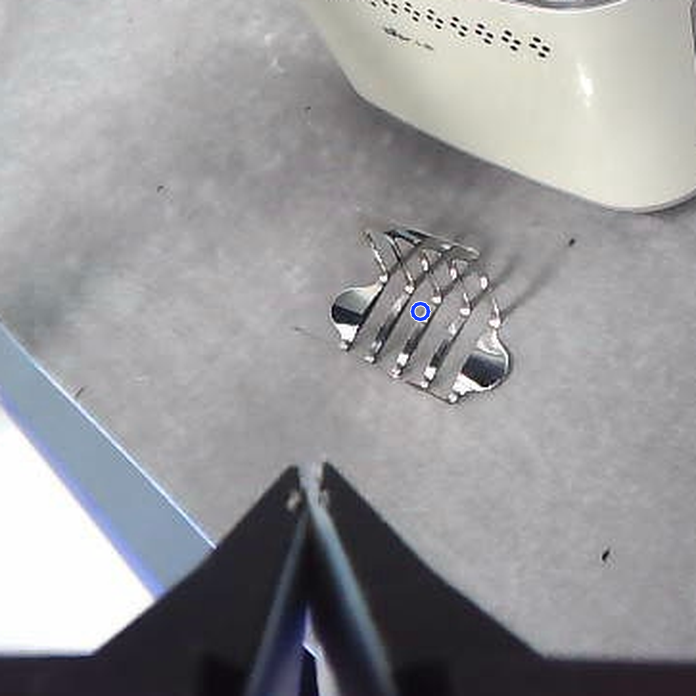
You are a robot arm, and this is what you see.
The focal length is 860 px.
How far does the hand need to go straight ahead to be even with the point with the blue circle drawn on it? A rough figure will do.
About 357 mm.
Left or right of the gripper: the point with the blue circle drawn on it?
Right.
